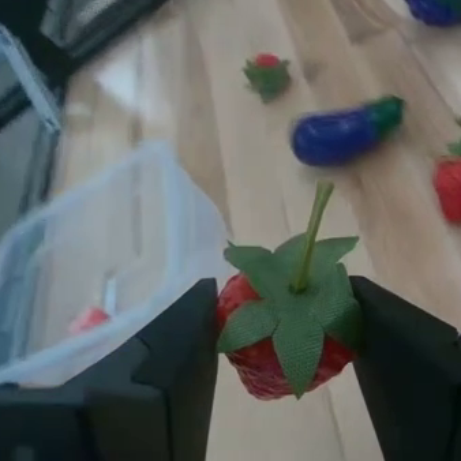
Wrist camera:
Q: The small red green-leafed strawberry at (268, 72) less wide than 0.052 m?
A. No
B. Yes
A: B. Yes
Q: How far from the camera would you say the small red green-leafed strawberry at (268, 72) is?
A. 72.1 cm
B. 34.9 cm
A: B. 34.9 cm
